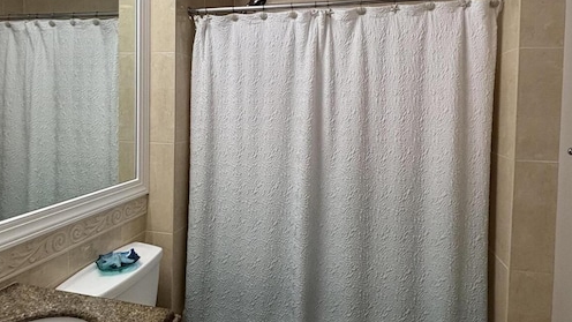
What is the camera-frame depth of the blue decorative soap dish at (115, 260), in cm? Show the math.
Opposite edges: (96, 267), (140, 256)
Actual size across the line of sight ≈ 16.2 cm
Size in pixels = √((140 − 96)² + (267 − 256)²) = 45 px
Focal length ≈ 370 px
Depth = focal length × actual size ÷ size in pixels = 370 × 16.2 ÷ 45 = 133.2 cm
